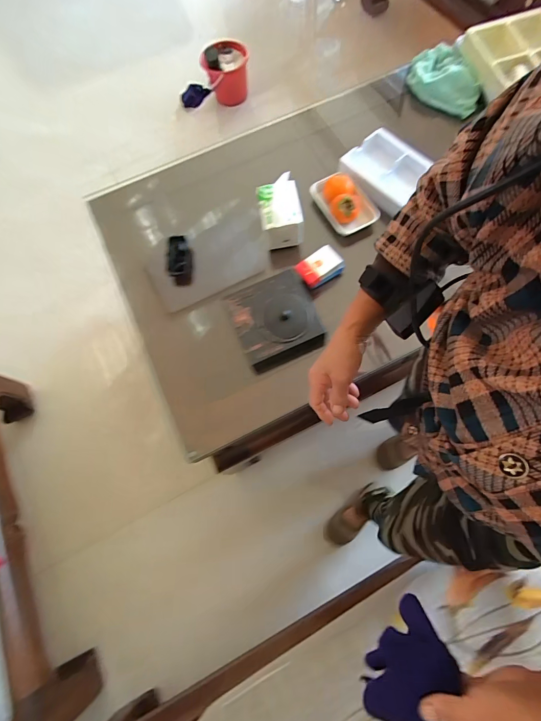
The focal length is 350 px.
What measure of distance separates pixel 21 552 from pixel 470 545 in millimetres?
1142

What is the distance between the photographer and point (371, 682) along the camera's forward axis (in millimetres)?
420

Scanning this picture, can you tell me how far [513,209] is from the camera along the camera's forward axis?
18.6 cm

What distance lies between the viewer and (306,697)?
62.8 cm

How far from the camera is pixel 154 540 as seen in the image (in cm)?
122.0

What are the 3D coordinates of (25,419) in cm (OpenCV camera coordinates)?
(-89.3, 21.9, 134.1)

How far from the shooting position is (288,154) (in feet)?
3.387

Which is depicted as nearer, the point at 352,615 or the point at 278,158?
the point at 352,615

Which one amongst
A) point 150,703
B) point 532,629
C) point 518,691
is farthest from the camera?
point 150,703

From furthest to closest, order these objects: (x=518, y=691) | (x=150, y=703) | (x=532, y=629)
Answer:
(x=150, y=703), (x=532, y=629), (x=518, y=691)

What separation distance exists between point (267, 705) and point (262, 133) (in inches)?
53.15

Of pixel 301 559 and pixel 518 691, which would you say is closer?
pixel 518 691

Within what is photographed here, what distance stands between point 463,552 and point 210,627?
94.0 centimetres

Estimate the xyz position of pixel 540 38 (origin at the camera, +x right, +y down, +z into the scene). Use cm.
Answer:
(77.4, -92.2, 98.6)

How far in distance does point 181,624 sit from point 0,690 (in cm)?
48.3

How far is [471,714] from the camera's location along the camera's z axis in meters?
0.307

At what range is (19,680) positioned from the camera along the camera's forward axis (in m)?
0.835

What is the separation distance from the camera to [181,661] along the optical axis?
3.563ft

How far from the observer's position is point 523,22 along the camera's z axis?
1.013 metres

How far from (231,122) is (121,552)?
6.815 feet

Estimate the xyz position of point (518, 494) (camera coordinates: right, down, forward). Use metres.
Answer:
(0.166, 0.089, 0.222)

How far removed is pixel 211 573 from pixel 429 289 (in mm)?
1200

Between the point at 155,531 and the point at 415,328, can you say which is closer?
the point at 415,328
